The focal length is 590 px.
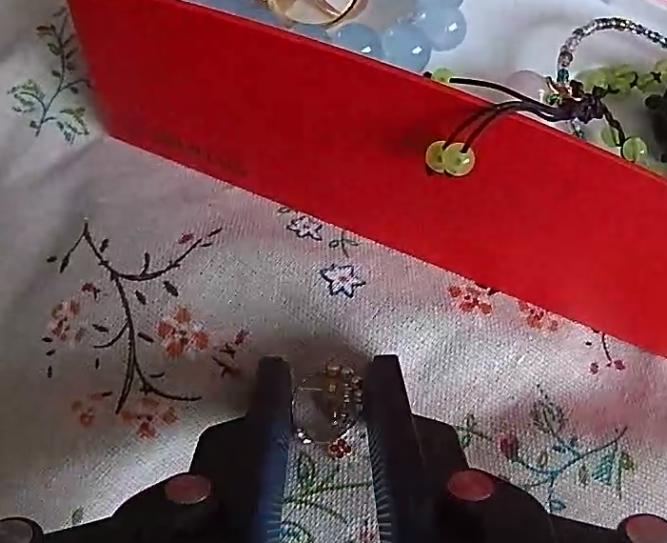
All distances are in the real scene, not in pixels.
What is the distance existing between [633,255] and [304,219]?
0.08 meters

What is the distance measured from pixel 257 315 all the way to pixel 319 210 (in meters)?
0.03

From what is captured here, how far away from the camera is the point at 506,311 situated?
138 millimetres

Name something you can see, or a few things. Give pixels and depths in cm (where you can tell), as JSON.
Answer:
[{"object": "green bead string", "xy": [634, 148]}, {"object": "small round pearl-edged earring", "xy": [325, 403], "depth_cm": 12.3}, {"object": "blue bead bracelet", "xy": [405, 2]}]

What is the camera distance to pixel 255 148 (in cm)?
13.1

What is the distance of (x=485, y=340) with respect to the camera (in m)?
0.13

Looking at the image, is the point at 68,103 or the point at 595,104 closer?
the point at 595,104

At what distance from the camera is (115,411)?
0.12m

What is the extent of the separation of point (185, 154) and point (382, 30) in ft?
0.19

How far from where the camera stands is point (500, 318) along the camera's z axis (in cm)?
13.6

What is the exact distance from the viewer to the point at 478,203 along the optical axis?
0.12 metres

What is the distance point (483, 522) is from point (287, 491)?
0.05 meters

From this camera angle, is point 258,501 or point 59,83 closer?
point 258,501

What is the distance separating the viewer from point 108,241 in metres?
0.14

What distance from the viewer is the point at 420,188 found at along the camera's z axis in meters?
0.12

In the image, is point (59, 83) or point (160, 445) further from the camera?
point (59, 83)

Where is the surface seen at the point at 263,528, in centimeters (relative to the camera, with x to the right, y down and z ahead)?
(-1.0, 3.6, 7.7)

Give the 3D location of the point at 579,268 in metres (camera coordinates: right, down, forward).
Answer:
(0.053, 0.000, 0.119)
